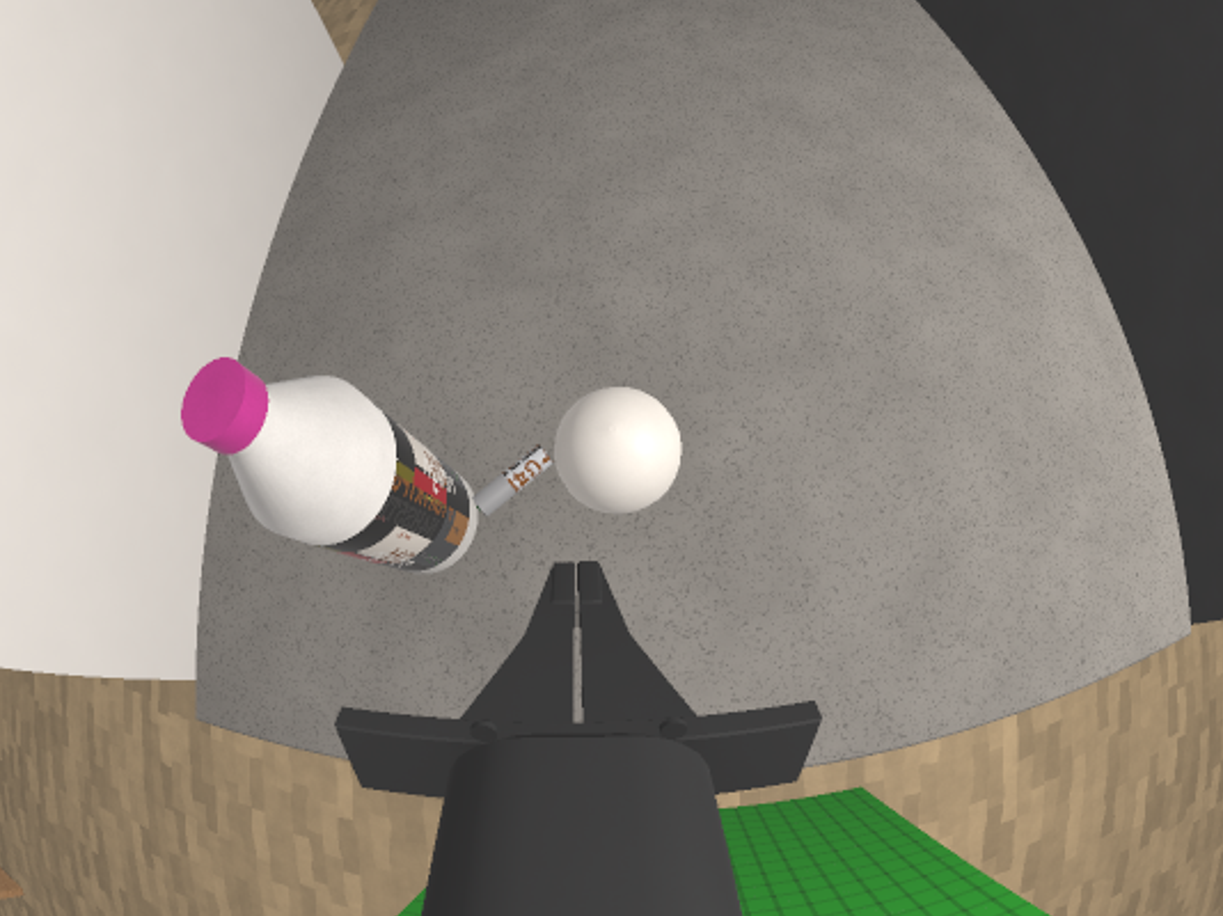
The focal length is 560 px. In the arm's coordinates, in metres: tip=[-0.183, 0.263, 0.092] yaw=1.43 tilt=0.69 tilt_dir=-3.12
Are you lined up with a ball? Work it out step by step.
Ball: pixel (617, 449)
Spot straight below the gripper: (612, 595)
Offset right in the picture: about 0.009 m
Offset up in the picture: about 0.064 m
Picture right, in the arm's axes = (cos(yaw), sin(yaw)) = (cos(1.43), sin(1.43)) = (0.140, 0.990)
Picture up, in the arm's axes = (-sin(yaw), cos(yaw)) = (-0.990, 0.140)
Move = offset right * picture right + offset up * picture up = 0.009 * (0.140, 0.990) + 0.064 * (-0.990, 0.140) = (-0.062, 0.018) m
New position = tip + move = (-0.183, 0.263) + (-0.062, 0.018) = (-0.245, 0.281) m
Distance to move = sqrt((-0.062)^2 + 0.018^2) = 0.065 m
Lined up (within 0.02 m)? 0.065 >= 0.02, so no
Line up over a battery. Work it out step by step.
Battery: pixel (511, 479)
Spot straight below the gripper: (612, 595)
Offset right in the picture: about -0.054 m
Offset up in the picture: about 0.066 m
Picture right, in the arm's axes = (cos(yaw), sin(yaw)) = (cos(1.43), sin(1.43)) = (0.140, 0.990)
Picture up, in the arm's axes = (-sin(yaw), cos(yaw)) = (-0.990, 0.140)
Move = offset right * picture right + offset up * picture up = -0.054 * (0.140, 0.990) + 0.066 * (-0.990, 0.140) = (-0.073, -0.044) m
New position = tip + move = (-0.183, 0.263) + (-0.073, -0.044) = (-0.256, 0.219) m
Distance to move = sqrt((-0.073)^2 + (-0.044)^2) = 0.085 m
Lined up before moving (within 0.02 m)? 0.085 >= 0.02, so no
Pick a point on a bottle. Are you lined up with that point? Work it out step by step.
Bottle: pixel (330, 468)
Spot straight below the gripper: (612, 595)
Offset right in the picture: about -0.088 m
Offset up in the picture: about 0.037 m
Picture right, in the arm's axes = (cos(yaw), sin(yaw)) = (cos(1.43), sin(1.43)) = (0.140, 0.990)
Picture up, in the arm's axes = (-sin(yaw), cos(yaw)) = (-0.990, 0.140)
Move = offset right * picture right + offset up * picture up = -0.088 * (0.140, 0.990) + 0.037 * (-0.990, 0.140) = (-0.049, -0.082) m
New position = tip + move = (-0.183, 0.263) + (-0.049, -0.082) = (-0.232, 0.181) m
Distance to move = sqrt((-0.049)^2 + (-0.082)^2) = 0.096 m
Lined up (within 0.02 m)? 0.096 >= 0.02, so no
